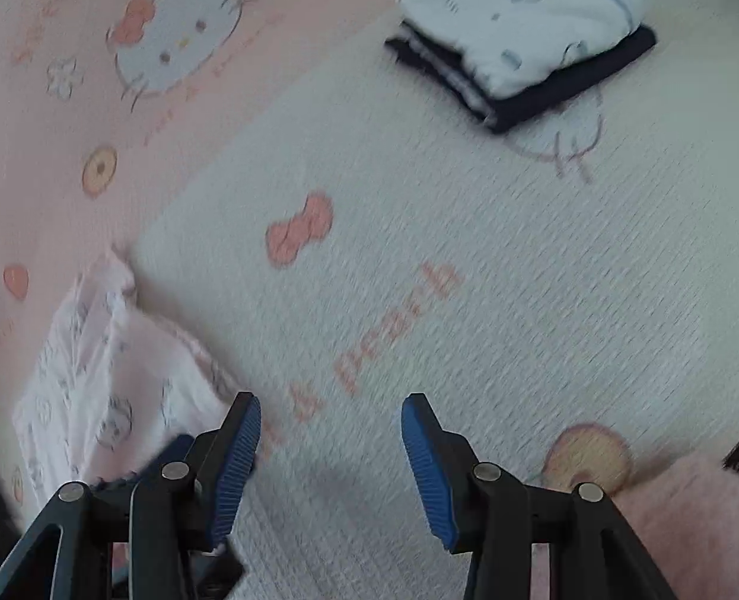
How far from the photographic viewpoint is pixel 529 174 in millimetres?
165

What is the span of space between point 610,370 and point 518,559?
11.2 centimetres

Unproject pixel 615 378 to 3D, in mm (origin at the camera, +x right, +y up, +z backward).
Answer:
(107, -32, -128)

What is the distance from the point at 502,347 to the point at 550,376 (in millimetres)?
25

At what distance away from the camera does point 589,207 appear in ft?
0.493

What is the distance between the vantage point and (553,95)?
0.158 meters

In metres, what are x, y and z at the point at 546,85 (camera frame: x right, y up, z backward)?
(0.100, 0.117, -0.157)

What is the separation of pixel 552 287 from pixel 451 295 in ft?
0.154

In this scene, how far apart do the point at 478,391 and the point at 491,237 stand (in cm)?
7.0

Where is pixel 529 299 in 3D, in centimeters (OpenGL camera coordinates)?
(7.1, 0.1, -15.0)

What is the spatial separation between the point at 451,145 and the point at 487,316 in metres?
0.095

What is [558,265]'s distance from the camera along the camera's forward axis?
0.491 ft

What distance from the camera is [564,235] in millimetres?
152

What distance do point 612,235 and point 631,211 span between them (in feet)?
0.062

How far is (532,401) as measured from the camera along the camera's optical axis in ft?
0.456

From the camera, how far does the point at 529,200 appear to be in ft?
0.530

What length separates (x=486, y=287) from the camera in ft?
0.519

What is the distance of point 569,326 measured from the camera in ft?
0.464
